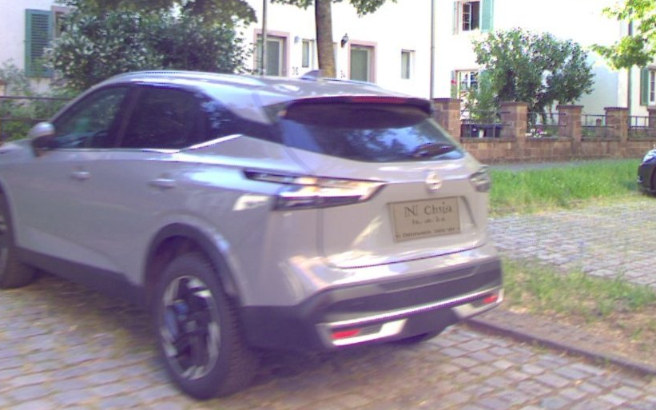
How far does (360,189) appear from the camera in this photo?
3.60 m

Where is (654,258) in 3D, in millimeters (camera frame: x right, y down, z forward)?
(3204, 481, 8328)

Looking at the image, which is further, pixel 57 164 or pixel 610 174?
pixel 610 174

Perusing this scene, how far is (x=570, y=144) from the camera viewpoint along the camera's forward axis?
76.6 ft

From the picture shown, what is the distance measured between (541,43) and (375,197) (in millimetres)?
25893

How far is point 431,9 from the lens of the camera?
2472cm

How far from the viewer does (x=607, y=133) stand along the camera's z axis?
2595cm

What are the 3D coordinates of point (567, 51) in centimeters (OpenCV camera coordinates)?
(831, -520, 2825)

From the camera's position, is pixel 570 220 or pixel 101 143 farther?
pixel 570 220

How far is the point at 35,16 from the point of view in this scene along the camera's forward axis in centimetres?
1555

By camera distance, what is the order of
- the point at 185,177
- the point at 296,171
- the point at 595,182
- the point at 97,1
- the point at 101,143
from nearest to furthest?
the point at 296,171
the point at 185,177
the point at 101,143
the point at 97,1
the point at 595,182

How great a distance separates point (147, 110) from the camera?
179 inches

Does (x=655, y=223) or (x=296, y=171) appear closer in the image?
(x=296, y=171)

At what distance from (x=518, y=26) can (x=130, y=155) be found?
94.1ft

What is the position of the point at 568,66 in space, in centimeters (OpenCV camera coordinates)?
(815, -459, 2772)

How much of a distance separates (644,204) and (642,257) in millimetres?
4816

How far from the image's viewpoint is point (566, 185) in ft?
43.9

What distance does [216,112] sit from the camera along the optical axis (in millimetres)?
4154

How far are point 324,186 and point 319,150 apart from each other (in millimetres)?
184

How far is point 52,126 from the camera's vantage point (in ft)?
17.2

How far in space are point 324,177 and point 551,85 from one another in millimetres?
25194

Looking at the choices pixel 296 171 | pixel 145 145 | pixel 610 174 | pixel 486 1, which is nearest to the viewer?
pixel 296 171

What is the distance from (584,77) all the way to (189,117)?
25895mm
